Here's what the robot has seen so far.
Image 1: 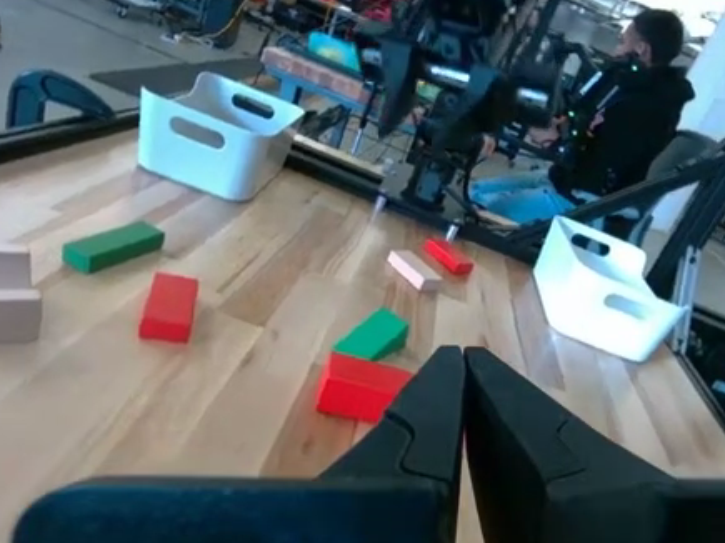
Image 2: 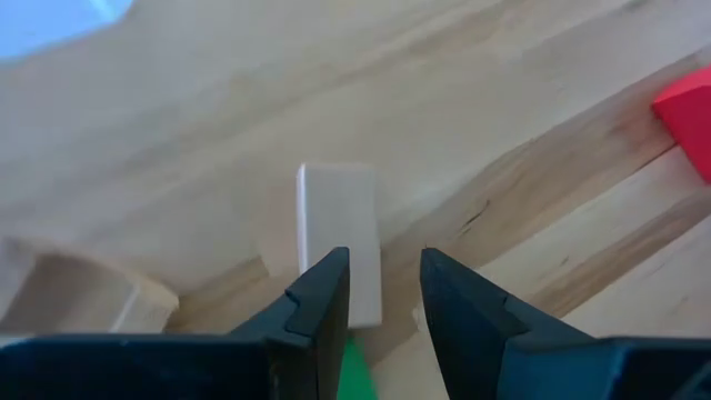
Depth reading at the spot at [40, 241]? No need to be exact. Approx. 14 centimetres.
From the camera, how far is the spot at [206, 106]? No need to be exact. Approx. 16 centimetres.
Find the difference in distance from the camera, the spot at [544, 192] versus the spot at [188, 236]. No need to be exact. Approx. 4 centimetres.
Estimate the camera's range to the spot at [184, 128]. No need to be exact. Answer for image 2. Approx. 16 centimetres.
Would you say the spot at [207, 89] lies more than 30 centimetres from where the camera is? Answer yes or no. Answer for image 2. No.
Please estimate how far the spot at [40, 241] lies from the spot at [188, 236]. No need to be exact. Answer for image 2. Approx. 6 centimetres.
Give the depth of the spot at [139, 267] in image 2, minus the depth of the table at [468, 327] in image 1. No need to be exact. -38 centimetres.
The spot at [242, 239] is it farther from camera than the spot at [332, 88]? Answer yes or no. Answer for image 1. No.
